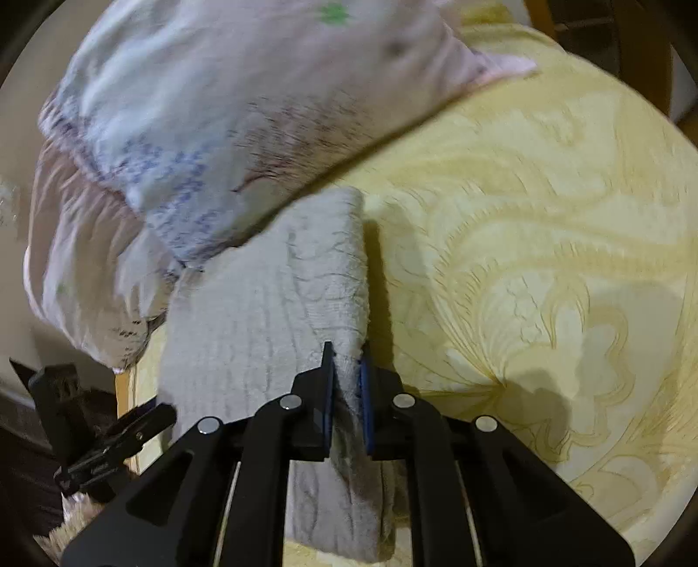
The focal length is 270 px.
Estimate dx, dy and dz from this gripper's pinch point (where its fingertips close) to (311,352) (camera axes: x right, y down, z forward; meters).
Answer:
(-0.019, -0.004, 0.001)

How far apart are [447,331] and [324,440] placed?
0.335 feet

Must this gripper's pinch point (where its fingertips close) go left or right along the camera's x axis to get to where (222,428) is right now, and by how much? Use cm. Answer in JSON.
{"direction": "left", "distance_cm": 3.8}

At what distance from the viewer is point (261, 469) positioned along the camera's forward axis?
0.170ft

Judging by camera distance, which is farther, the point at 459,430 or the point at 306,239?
the point at 306,239

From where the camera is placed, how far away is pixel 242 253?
23.4 centimetres

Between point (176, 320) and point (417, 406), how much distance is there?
278 millimetres

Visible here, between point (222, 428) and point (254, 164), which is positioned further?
point (254, 164)

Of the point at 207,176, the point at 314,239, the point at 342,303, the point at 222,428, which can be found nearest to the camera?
the point at 222,428

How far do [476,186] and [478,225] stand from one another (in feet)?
0.108

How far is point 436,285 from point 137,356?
2.078 feet

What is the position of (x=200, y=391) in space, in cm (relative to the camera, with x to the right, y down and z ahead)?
(-11.7, 8.4, 18.0)

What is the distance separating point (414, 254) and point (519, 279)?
7.0cm

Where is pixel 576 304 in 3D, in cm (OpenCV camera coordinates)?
(12.4, 1.0, 10.6)

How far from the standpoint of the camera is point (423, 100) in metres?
0.189

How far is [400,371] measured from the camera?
152mm

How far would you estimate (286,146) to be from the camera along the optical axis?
7.90 inches

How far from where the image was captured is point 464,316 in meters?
0.142

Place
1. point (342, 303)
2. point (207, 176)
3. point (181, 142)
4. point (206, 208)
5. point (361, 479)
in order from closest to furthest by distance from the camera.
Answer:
1. point (361, 479)
2. point (342, 303)
3. point (181, 142)
4. point (207, 176)
5. point (206, 208)

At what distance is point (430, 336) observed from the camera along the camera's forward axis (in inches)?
5.88

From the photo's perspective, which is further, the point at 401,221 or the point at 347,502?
the point at 401,221

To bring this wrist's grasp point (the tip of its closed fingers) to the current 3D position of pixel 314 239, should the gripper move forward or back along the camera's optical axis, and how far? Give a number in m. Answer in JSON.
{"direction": "forward", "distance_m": 0.028}

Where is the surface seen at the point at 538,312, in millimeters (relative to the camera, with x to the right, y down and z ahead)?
(103, 14, 118)

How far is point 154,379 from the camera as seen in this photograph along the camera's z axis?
0.341 meters

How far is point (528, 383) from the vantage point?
11.0cm

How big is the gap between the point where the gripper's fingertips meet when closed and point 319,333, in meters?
0.020

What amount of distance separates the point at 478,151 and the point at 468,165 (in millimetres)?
17
